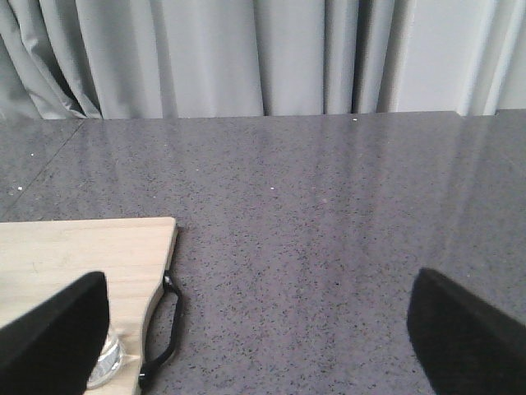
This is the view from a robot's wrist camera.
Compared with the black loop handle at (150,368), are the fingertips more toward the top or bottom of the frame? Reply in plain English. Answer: The fingertips are closer to the top edge than the black loop handle at (150,368).
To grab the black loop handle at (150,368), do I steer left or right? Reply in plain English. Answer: To bring the tool in line with the black loop handle at (150,368), nudge it left.
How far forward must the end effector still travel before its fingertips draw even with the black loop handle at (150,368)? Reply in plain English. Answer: The along-axis distance from the fingertips to the black loop handle at (150,368) works out to 139 mm.
